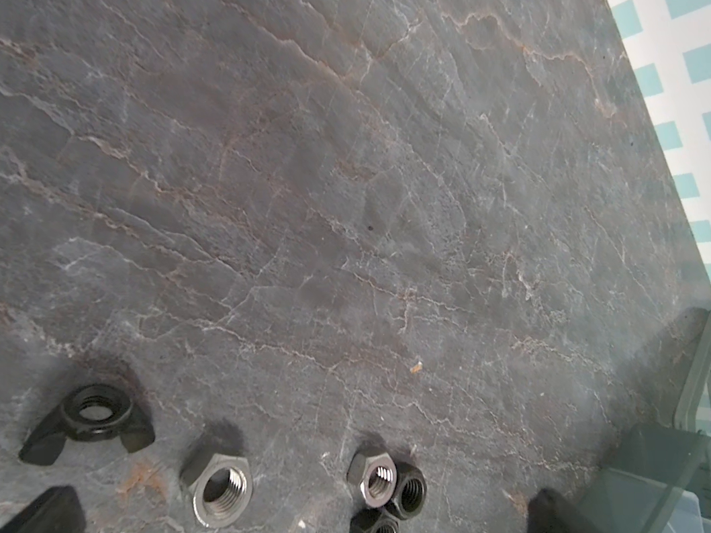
### How far are you from the silver nut at pixel 220,487? Measure from the fingertips.
9 cm

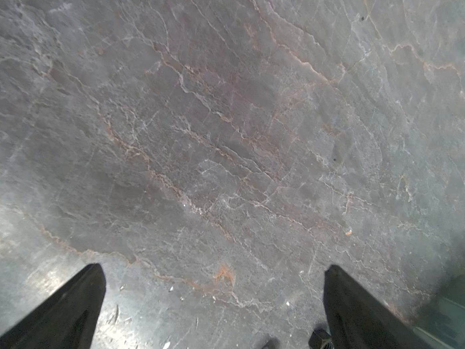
### How far are you from the black nut at pixel 321,341? Measure from the fingertips.
18 cm

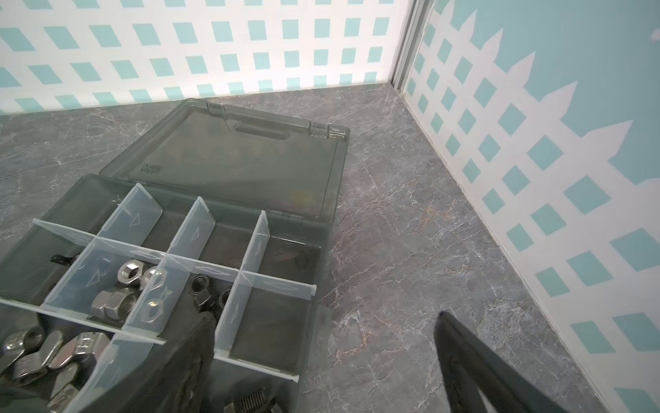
### How far are you from the organizer box at pixel 323,246? Measure from the fingertips.
17 cm

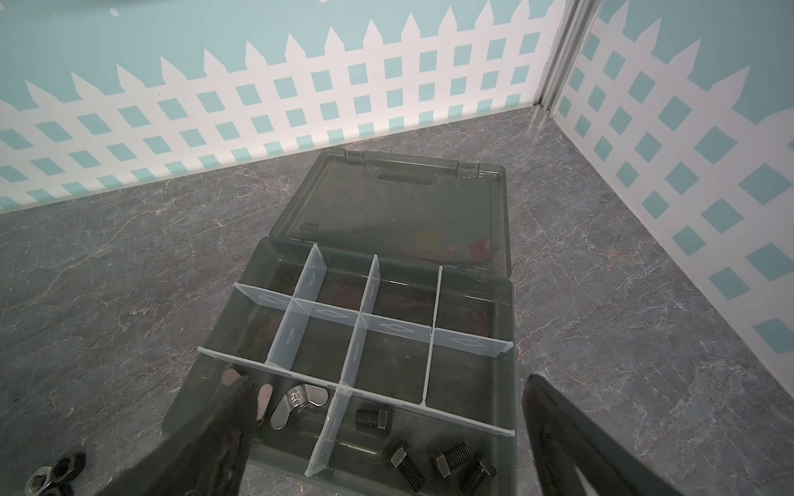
### How far are you from the black screws? Measure from the fingertips.
20 cm

